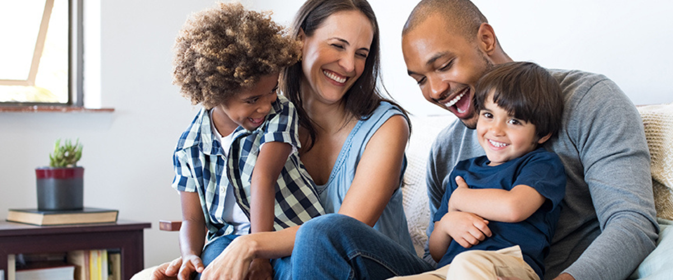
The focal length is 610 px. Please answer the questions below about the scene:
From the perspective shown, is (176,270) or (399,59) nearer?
(176,270)

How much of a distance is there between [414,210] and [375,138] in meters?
0.52

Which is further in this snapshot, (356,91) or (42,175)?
(42,175)

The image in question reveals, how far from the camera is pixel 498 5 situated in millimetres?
2131

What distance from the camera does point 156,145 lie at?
125 inches

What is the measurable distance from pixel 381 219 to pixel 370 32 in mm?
488

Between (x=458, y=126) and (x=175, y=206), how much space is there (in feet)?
6.62

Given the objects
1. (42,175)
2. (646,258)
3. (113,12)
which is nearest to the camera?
(646,258)

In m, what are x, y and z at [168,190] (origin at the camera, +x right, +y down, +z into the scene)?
(-0.89, 0.27, 3.20)

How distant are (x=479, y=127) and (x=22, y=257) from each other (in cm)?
191

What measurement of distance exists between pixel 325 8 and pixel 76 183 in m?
1.53

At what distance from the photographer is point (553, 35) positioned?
194cm

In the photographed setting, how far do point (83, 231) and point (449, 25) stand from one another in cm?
168

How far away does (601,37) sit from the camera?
180 centimetres

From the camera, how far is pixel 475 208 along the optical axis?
48.3 inches

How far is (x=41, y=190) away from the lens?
2496 millimetres

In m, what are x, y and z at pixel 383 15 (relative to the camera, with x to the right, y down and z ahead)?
(0.20, -0.54, 2.64)

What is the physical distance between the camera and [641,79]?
1.71 meters

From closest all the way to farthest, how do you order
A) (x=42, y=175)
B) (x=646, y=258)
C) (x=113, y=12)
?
1. (x=646, y=258)
2. (x=42, y=175)
3. (x=113, y=12)

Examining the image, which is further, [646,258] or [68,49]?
[68,49]

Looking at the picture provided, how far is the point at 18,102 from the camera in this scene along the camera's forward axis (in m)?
2.96

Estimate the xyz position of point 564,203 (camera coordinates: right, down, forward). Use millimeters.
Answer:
(487, 136, 1298)

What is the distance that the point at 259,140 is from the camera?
146cm
